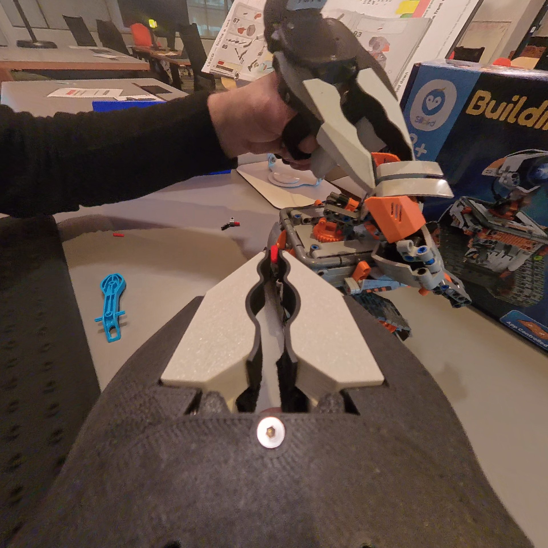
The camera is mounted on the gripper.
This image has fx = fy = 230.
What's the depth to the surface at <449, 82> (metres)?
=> The z-distance from the camera to the surface at <449, 82> is 0.228 metres.
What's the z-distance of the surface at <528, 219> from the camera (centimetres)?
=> From the viewpoint of this photo, the surface at <528, 219> is 22.6 centimetres away.
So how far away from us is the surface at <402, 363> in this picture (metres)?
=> From where the picture was taken, the surface at <402, 363> is about 0.069 metres away.
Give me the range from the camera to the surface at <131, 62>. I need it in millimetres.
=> Relative to the camera, the surface at <131, 62> sits at a depth of 1455 millimetres.
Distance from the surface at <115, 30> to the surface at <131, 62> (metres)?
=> As the crow flies, the surface at <131, 62> to the surface at <115, 30> is 2.947 metres.
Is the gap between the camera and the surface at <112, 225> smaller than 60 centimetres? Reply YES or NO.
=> YES.
